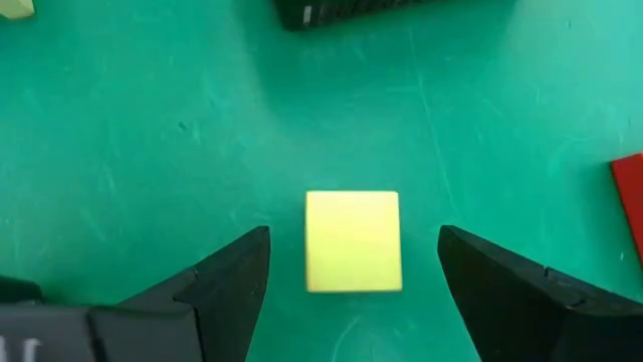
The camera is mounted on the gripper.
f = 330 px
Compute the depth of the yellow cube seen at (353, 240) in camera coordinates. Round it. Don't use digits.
eleven centimetres
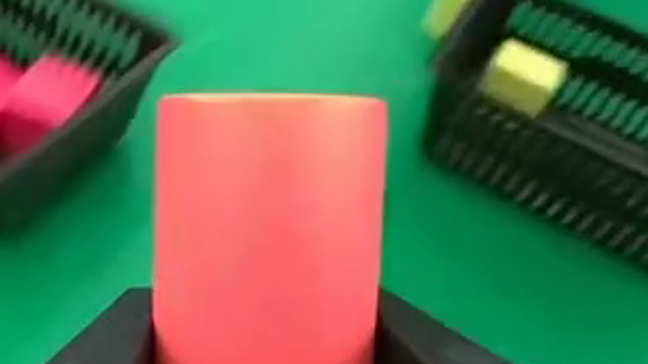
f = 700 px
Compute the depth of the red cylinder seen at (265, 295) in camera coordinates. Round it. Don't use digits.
eight centimetres
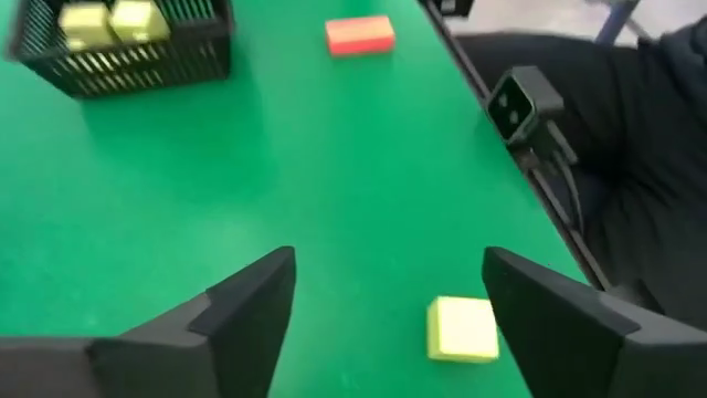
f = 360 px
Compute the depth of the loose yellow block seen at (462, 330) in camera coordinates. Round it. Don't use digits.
twenty centimetres
